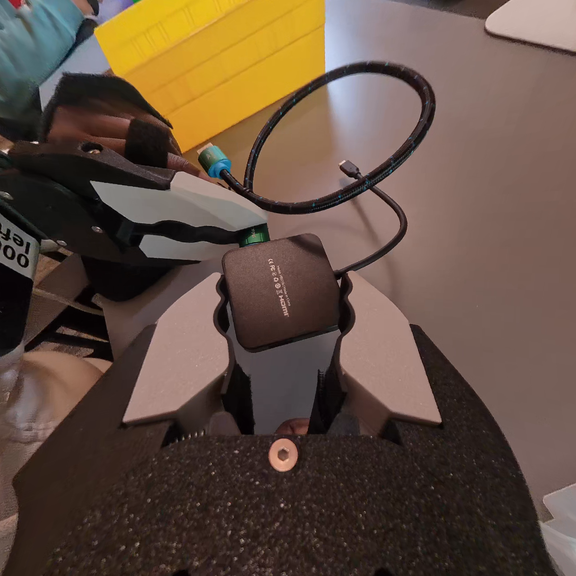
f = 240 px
What's the depth to point 24,152, in millimetres? Leave out the unit.
Answer:
113
What is the distance between point 78,315 and point 221,10, measured point to point, in millimetres? Leave out the unit.
Answer:
535
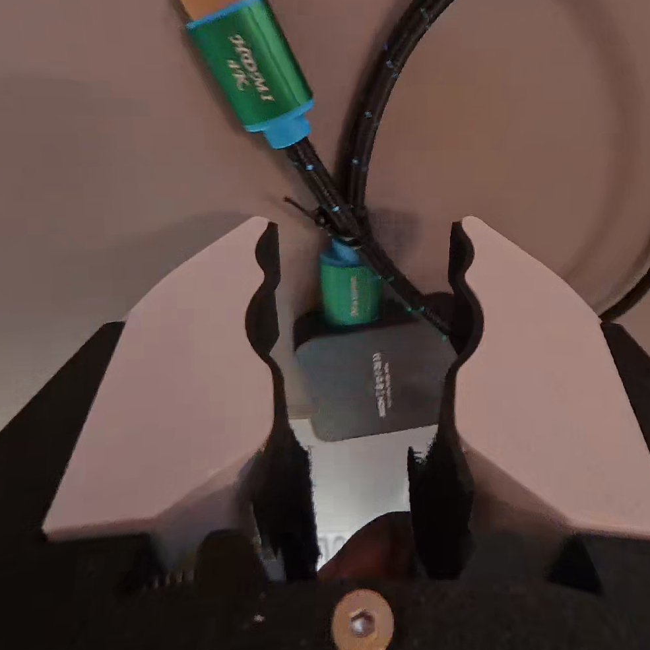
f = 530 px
What's the depth to point 164,441, in millimetres? Leave out the unit.
Answer:
76
What is the distance between point 235,94 and point 620,427, measured point to point, in millimetres? Leave out the unit.
Answer:
103
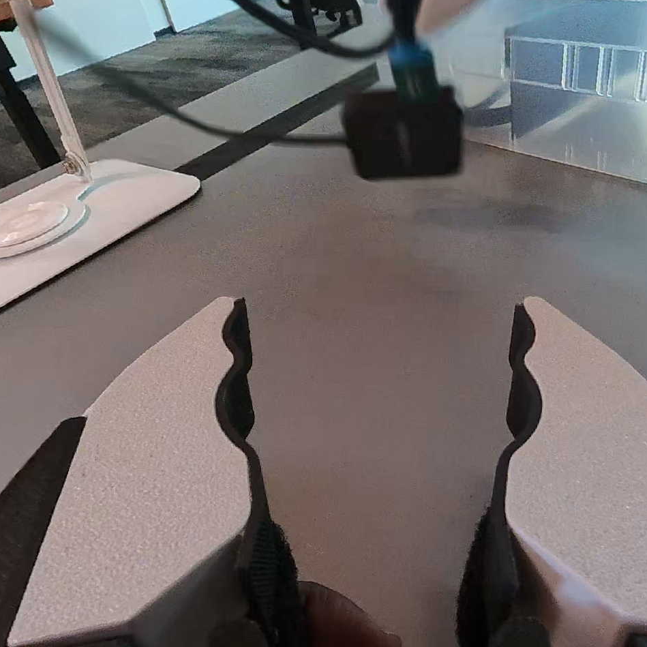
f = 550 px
What's the depth to point 357,189, in millimetres? Leave out the unit.
Answer:
392
What is the distance between point 138,225 and point 407,223, measured point to point, in millimetres? Leave out the unit.
Answer:
195
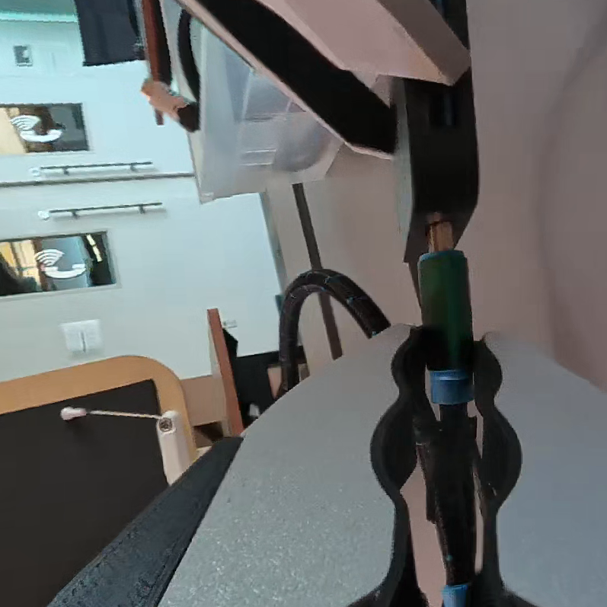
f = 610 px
What's the depth to point 579,400, in millimetres? Leave out the unit.
Answer:
92
What is the distance between point 415,210 and point 468,101, measured point to point, in millimetres? Leave out the unit.
Answer:
23
